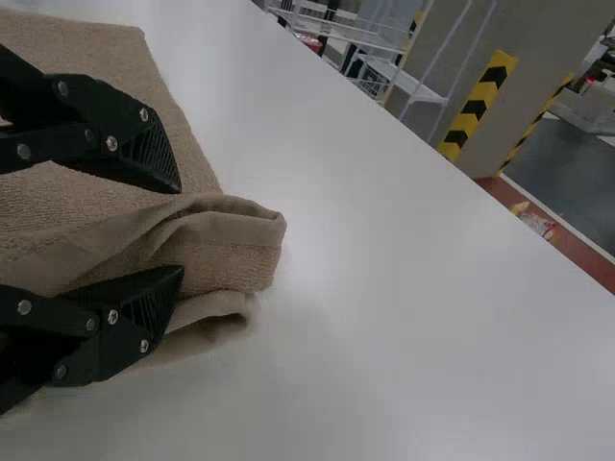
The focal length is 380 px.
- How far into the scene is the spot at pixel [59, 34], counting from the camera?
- The spot at pixel [59, 34] sits about 37.4 cm away.
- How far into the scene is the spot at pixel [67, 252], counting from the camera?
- The spot at pixel [67, 252] sits about 20.1 cm away.
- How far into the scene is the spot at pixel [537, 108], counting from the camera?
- The spot at pixel [537, 108] sits about 241.7 cm away.
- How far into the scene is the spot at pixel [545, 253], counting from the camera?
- The spot at pixel [545, 253] sits about 39.2 cm away.
